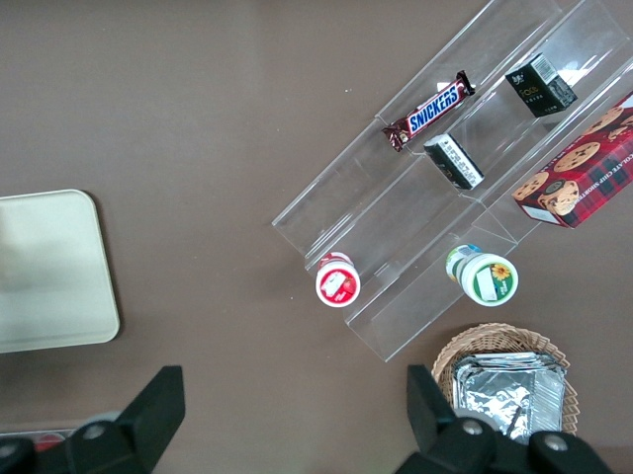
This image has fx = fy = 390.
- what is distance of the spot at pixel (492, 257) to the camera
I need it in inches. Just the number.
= 15.0
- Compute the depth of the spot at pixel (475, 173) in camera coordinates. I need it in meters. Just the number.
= 0.453
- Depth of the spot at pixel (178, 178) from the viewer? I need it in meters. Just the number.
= 0.616
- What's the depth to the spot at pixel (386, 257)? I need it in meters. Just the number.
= 0.626
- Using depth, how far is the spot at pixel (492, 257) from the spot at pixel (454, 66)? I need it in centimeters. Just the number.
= 33.7
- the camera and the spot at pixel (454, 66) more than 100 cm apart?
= No.
